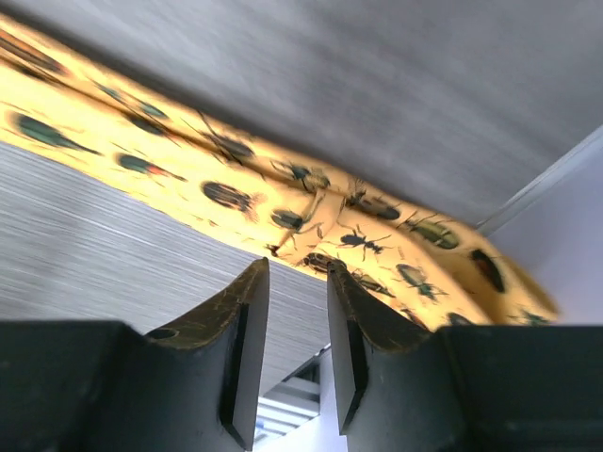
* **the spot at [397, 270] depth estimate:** 188 millimetres
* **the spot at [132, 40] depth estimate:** 126 millimetres
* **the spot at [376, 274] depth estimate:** 190 millimetres
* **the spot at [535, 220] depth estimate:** 165 millimetres
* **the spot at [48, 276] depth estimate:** 226 millimetres
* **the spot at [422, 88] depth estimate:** 131 millimetres
